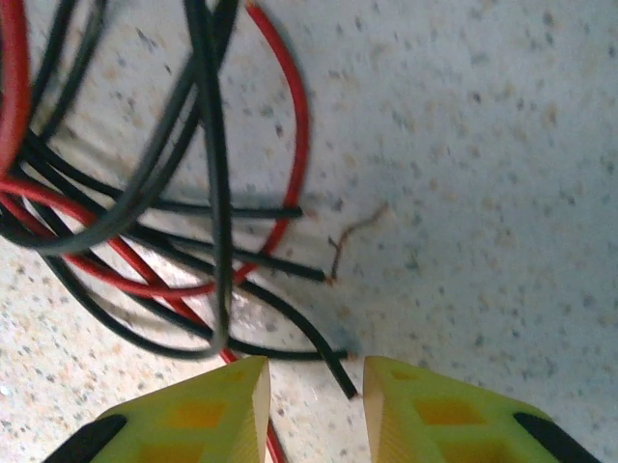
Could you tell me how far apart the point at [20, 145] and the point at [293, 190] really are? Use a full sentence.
The 3D distance between the point at [20, 145] and the point at [293, 190] comes to 3.0 inches.

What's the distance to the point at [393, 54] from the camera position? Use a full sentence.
From the look of it, the point at [393, 54] is 3.4 inches from the camera.

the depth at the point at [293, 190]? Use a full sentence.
Along the camera's viewing axis, the point at [293, 190] is 3.8 inches out.

